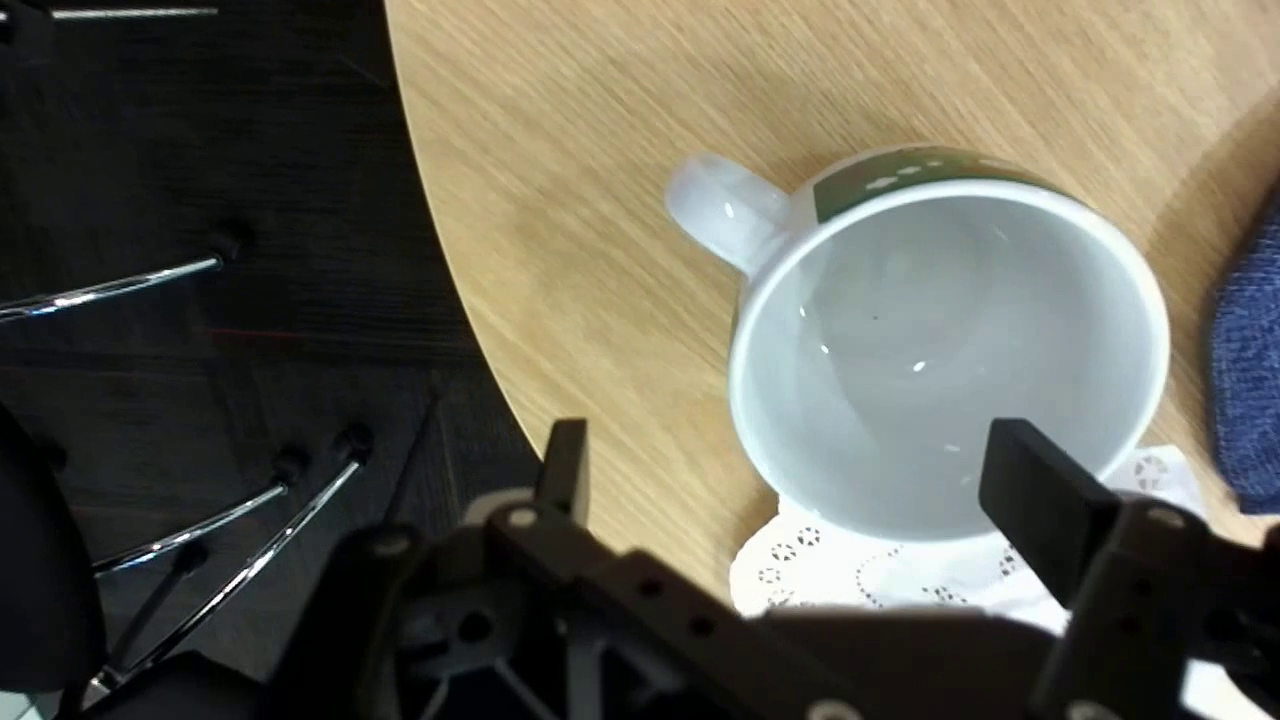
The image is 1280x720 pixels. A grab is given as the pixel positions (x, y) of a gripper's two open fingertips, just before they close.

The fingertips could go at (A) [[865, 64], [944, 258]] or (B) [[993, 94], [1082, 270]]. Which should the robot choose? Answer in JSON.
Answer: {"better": "A", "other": "slips"}

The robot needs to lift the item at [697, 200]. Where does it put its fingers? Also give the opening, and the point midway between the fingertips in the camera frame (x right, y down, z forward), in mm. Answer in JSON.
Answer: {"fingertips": [[861, 84], [884, 254]], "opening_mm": 46, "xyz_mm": [60, -50, 194]}

